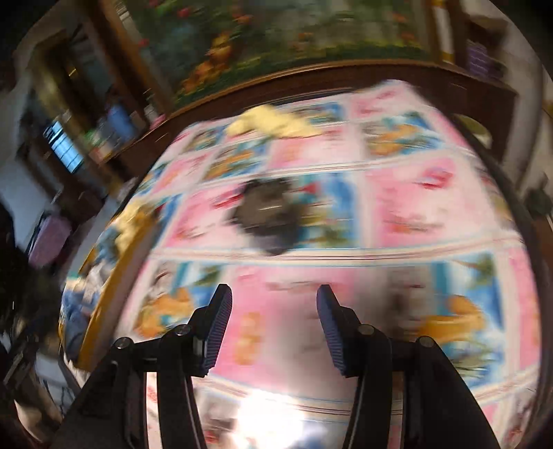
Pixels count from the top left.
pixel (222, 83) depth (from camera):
104.3 centimeters
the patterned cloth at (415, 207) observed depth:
19.9 centimeters
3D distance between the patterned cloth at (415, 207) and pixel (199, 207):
30.7 centimeters
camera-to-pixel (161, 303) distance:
23.8 centimeters
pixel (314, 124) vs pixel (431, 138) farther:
pixel (314, 124)
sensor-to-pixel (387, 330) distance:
14.6 centimeters
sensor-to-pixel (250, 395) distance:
14.7 centimeters
